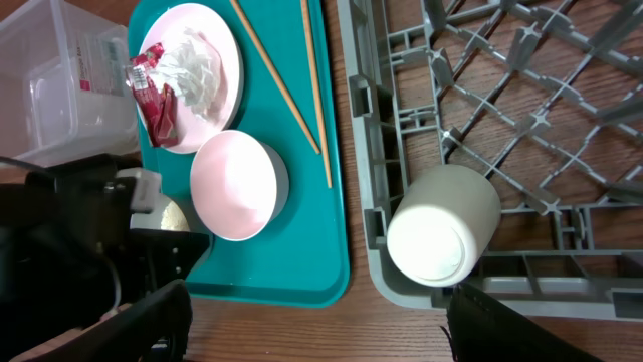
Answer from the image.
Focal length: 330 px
Query: To drop the red wrapper out of the shot soonest, which way should the camera pan, right or left?
A: right B: left
Result: A
Query: Which side of the red wrapper, left or right in the image, would need padding to protect it from a sideways knock against the white cup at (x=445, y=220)?
A: left B: right
Result: B
Query: After applying np.flipud to the image, which would appear lower, the white cup or the red wrapper?
A: the white cup B: the red wrapper
Result: B
Query: Would telling the robot to swing its gripper leftward in the camera frame send it away from it or toward it, with respect to the white cup?
A: toward it B: away from it
Result: B
Query: Cutting a taut straight cable from the camera to each object, which object, the white cup or the red wrapper, gets the longer cable?
A: the red wrapper B: the white cup
Result: A
Query: Is the sign of range_to(the red wrapper) minus range_to(the white cup) negative or positive?
A: negative B: positive
Result: B
